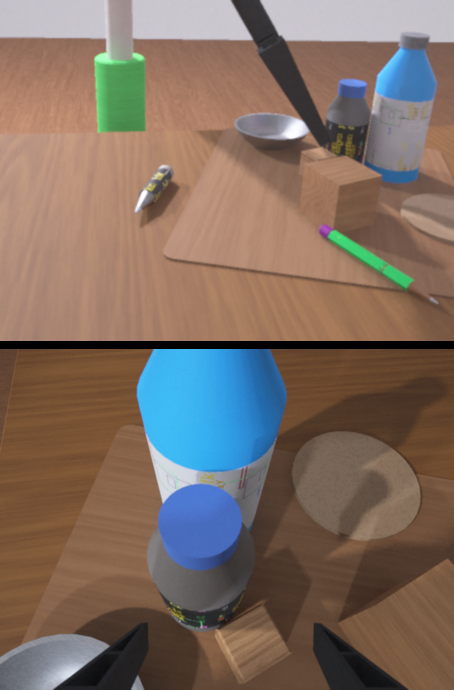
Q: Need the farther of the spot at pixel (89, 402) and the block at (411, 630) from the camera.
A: spot at pixel (89, 402)
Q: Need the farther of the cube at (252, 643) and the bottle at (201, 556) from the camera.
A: cube
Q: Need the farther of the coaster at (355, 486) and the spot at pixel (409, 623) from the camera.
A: coaster at (355, 486)
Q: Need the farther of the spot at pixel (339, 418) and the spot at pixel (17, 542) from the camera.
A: spot at pixel (339, 418)
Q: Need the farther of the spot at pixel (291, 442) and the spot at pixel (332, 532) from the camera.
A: spot at pixel (291, 442)
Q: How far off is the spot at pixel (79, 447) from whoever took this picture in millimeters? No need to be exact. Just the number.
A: 257
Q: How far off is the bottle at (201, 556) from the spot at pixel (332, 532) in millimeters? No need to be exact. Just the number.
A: 151
